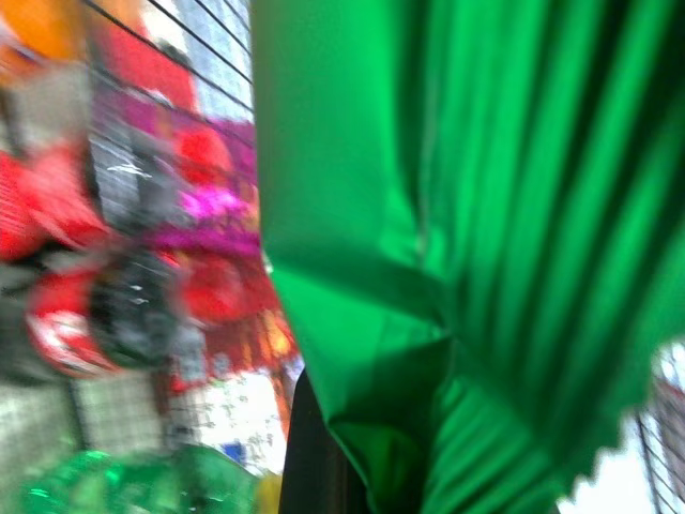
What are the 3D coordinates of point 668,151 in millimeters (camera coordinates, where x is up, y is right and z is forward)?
(17, 54, 69)

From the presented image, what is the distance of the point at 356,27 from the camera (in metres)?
0.070

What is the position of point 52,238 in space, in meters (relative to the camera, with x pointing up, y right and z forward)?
(0.008, -0.146, 0.210)

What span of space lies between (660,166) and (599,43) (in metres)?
0.023

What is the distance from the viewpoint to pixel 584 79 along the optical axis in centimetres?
6.9

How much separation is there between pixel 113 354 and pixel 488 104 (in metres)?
0.197

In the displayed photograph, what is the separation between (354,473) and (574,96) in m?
0.069

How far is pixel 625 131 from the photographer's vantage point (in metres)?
0.069

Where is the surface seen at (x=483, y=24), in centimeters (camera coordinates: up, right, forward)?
(3.8, 2.4, 6.9)

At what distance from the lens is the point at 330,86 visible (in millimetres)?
69

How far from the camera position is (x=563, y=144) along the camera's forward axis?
70 mm

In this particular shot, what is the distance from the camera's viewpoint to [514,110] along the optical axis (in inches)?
2.76

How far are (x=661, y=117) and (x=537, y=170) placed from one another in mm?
22

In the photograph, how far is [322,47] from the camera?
6.9 centimetres

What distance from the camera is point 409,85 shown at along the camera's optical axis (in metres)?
0.072

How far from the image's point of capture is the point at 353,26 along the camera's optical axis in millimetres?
70
